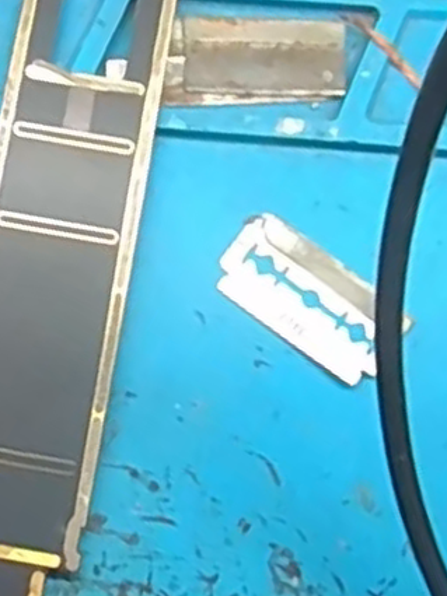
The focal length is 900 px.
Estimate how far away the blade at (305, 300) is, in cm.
20.3
